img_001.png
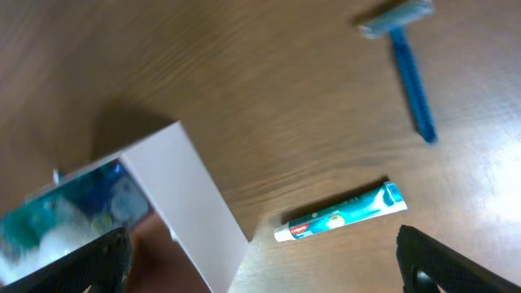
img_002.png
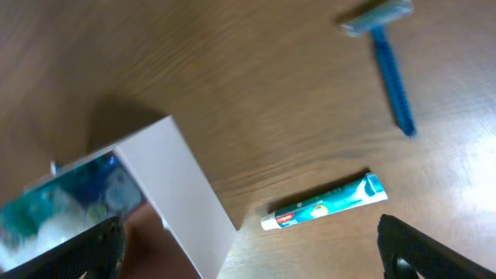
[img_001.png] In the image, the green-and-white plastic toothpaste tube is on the right.
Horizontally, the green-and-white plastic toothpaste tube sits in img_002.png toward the right.
